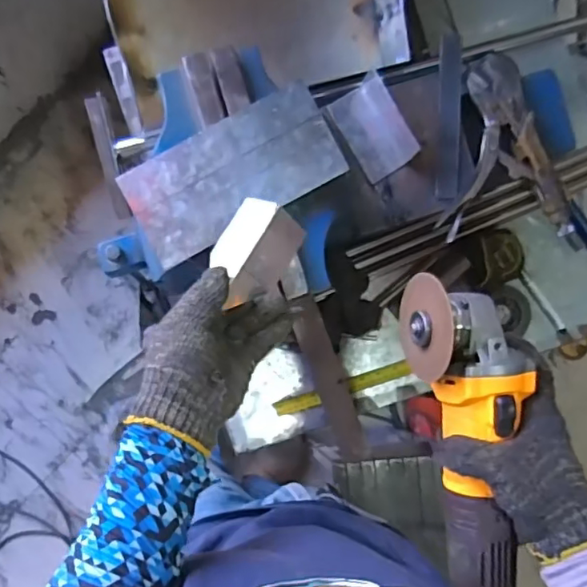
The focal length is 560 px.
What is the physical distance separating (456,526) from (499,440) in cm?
8.8

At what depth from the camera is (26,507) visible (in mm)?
1192

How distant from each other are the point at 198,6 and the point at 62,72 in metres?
0.614

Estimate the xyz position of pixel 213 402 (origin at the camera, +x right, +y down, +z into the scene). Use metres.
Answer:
(-0.063, 0.085, 0.418)

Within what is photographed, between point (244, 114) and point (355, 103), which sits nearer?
point (244, 114)

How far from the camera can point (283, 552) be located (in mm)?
409

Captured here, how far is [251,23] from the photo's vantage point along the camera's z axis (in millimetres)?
815

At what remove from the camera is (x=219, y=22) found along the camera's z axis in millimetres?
801

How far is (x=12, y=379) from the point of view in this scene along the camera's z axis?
4.017 ft

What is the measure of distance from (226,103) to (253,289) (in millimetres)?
187

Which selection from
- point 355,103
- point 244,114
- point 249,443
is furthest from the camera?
point 249,443

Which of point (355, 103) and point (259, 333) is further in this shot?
point (355, 103)

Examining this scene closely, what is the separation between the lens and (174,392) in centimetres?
40.4

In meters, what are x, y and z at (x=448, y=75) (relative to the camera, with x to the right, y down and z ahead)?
(0.168, -0.236, 0.681)

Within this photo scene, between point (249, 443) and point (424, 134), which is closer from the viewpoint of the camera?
point (424, 134)

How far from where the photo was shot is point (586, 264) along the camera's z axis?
2.895 ft

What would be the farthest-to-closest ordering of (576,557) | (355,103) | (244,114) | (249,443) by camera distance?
1. (249,443)
2. (355,103)
3. (244,114)
4. (576,557)

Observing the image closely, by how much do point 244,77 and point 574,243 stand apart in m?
0.572

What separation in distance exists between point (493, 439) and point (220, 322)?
0.248 metres

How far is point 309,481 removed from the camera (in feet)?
4.272

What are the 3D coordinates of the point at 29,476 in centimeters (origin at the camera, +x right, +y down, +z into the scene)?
(-61.7, 42.6, 119.7)

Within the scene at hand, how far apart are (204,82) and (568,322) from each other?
632 millimetres

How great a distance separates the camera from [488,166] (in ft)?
2.221
